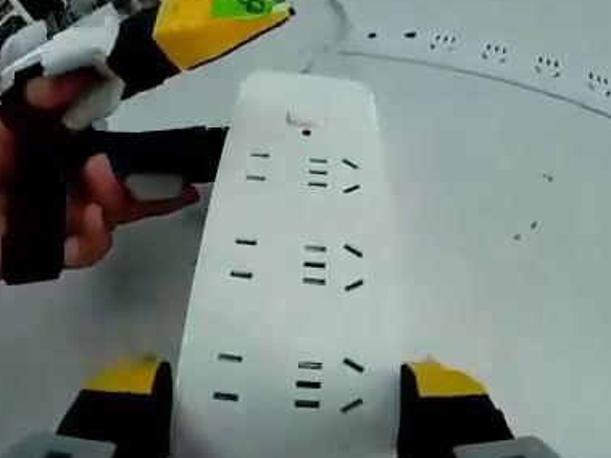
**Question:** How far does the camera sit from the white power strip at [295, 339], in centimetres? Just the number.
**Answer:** 10.0

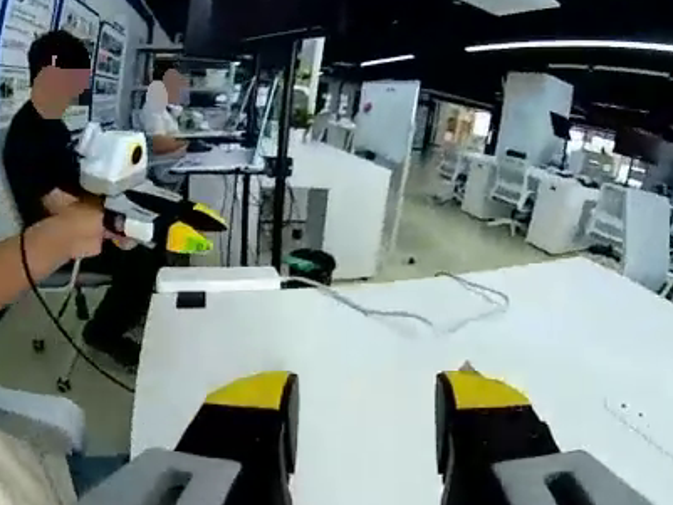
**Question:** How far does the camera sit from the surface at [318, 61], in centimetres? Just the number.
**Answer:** 311.0

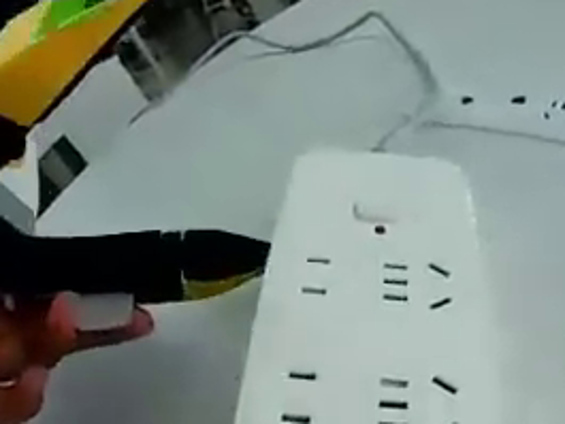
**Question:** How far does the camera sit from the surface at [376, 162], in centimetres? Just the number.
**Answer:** 17.5

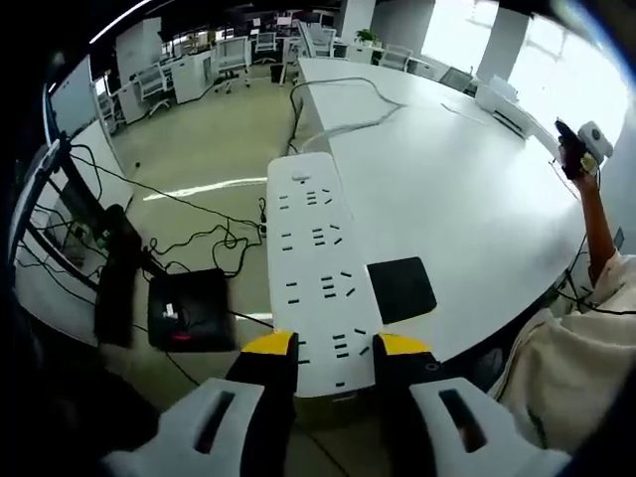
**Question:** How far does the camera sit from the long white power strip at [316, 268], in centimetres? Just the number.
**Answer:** 15.0

